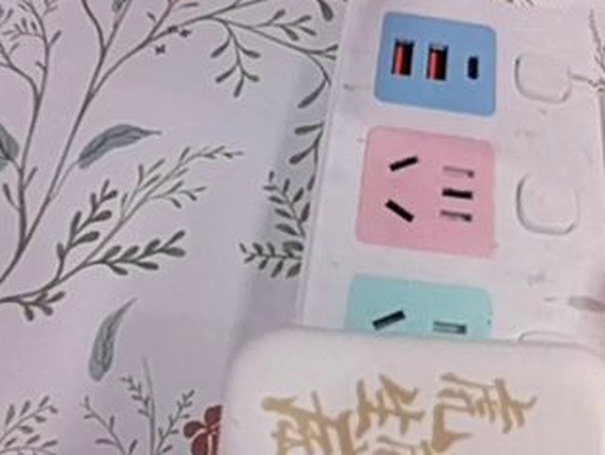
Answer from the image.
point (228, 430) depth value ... 0.082 m
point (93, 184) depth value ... 0.199 m
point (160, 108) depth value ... 0.210 m
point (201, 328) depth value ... 0.179 m
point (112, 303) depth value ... 0.182 m
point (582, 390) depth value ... 0.080 m
